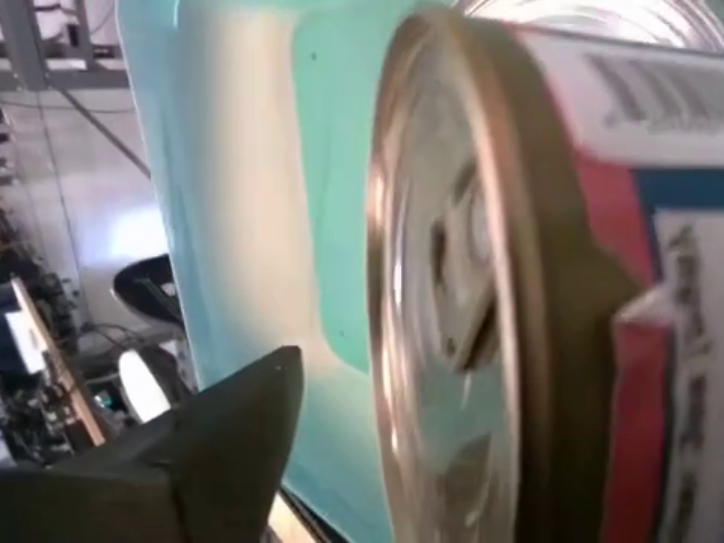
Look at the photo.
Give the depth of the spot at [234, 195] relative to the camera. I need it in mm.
224 mm.
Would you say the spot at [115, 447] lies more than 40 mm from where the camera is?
Yes.
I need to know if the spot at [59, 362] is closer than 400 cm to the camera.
Yes.
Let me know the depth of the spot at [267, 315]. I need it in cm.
24.6 cm.
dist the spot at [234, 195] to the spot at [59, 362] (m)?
2.098 m.
